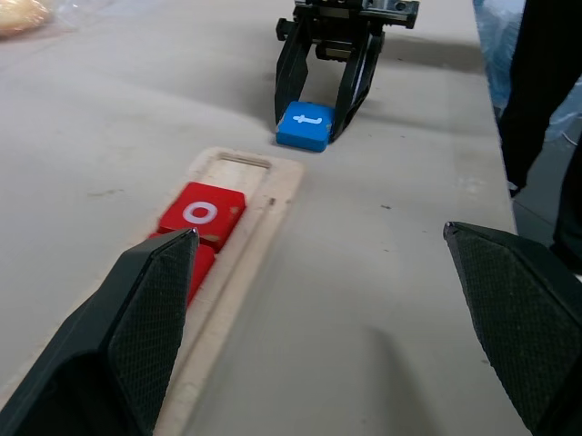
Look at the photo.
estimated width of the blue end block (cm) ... 3.1
